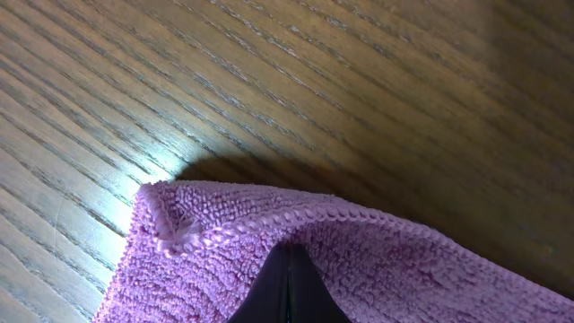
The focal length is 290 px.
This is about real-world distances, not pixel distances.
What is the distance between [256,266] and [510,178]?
0.08m

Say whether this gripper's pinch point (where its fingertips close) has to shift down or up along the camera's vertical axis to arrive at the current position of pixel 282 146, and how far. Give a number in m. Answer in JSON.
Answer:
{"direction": "up", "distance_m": 0.039}

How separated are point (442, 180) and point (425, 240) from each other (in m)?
0.02

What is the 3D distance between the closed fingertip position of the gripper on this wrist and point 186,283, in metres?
0.03

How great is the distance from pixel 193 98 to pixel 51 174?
60 millimetres

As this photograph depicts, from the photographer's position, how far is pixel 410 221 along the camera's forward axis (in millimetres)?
91

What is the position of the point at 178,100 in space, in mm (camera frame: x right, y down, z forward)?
(-34, -19, 92)

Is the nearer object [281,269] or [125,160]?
[281,269]

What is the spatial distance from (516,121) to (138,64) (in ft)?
0.38

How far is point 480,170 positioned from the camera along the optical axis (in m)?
0.09

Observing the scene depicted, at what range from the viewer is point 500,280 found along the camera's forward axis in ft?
0.29

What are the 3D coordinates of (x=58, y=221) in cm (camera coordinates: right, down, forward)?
(-8.3, 2.2, 10.6)

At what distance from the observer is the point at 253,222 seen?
81 millimetres

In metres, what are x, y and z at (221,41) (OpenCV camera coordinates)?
(-0.019, -0.036, 0.087)

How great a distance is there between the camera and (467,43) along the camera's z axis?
8.0 cm

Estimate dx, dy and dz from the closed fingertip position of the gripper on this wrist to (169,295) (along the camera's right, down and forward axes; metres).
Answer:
(-0.039, 0.011, 0.003)

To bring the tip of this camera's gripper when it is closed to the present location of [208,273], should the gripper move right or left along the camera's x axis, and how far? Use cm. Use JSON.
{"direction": "left", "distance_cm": 2.4}

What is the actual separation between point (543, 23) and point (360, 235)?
0.08 m

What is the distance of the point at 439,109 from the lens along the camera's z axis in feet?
0.28

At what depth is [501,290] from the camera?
0.290 feet

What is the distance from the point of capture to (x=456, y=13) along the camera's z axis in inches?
3.12

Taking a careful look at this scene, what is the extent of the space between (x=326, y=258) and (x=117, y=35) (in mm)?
96

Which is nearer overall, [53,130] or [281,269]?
[281,269]

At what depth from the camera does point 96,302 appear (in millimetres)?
110
